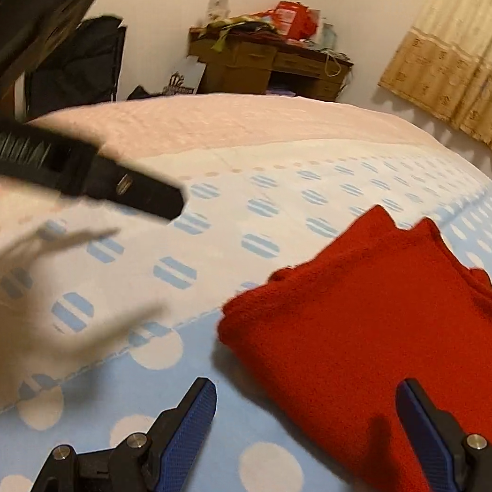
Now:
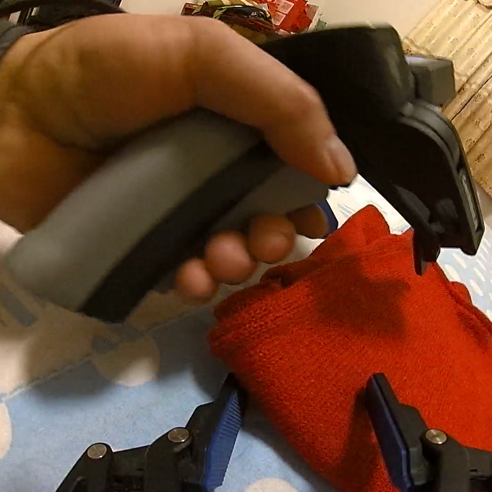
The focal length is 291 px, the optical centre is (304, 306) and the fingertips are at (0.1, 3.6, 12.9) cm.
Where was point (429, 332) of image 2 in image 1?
[442, 319]
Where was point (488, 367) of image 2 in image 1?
out of view
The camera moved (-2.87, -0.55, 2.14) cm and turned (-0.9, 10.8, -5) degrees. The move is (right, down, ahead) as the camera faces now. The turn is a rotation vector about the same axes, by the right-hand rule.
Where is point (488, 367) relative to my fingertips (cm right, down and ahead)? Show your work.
Match in image 1: out of view, so can't triangulate
Depth ≈ 21.9 cm
Right of the camera ≈ 16.7 cm
Down from the camera ≈ 5.6 cm
From the fingertips = (right, down, depth) - fingertips = (16.7, 5.6, 21.9) - (0.1, 3.6, 12.9) = (16.6, 2.0, 9.0) cm
Between the fingers? no
